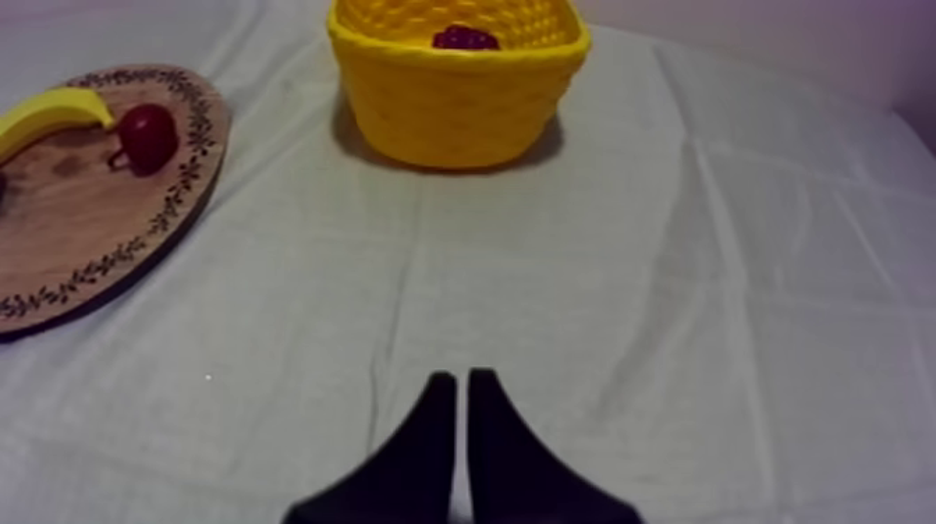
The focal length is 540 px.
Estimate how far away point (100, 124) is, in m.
0.367
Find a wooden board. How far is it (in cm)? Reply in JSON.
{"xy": [95, 220], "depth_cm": 31.2}
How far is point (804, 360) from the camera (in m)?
0.320
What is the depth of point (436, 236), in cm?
34.6
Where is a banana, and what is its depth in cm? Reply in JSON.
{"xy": [63, 108], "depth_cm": 35.2}
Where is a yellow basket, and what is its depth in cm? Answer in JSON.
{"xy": [453, 106], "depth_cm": 33.0}
